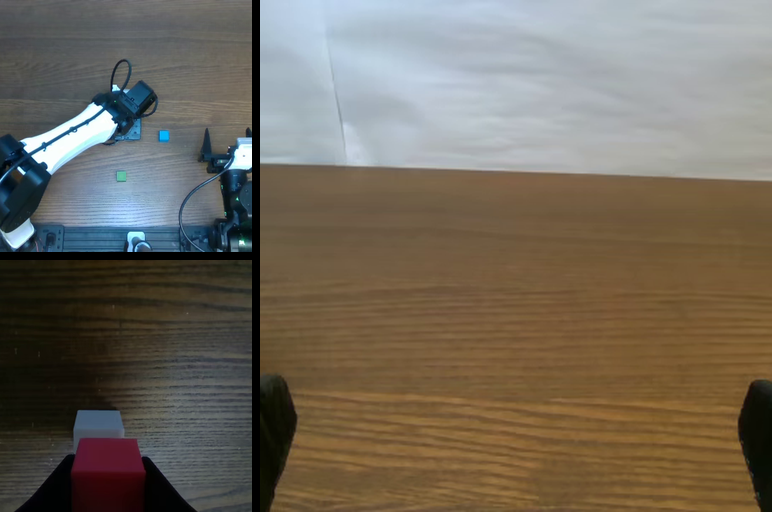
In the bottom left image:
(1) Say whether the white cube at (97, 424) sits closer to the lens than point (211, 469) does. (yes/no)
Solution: Yes.
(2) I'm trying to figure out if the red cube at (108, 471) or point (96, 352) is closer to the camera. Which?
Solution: The red cube at (108, 471).
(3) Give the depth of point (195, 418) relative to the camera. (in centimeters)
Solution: 14.8 cm.
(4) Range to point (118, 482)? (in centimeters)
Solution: 7.9 cm.
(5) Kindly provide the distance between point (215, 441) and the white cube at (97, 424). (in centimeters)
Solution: 8.3 cm.
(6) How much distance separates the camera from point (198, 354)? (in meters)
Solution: 0.138 m.
